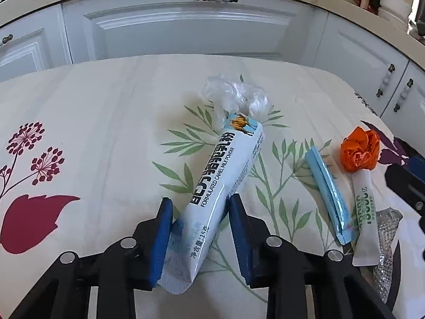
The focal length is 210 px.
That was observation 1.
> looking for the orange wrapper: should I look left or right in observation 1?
Right.
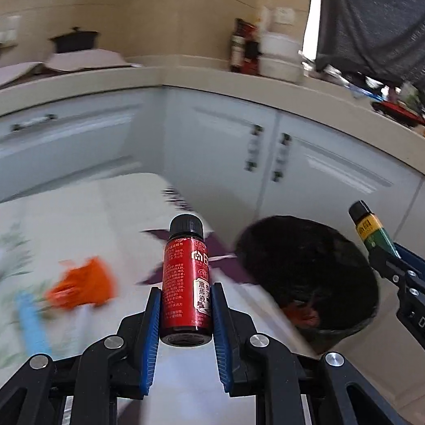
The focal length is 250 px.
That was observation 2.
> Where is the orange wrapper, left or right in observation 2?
Left.
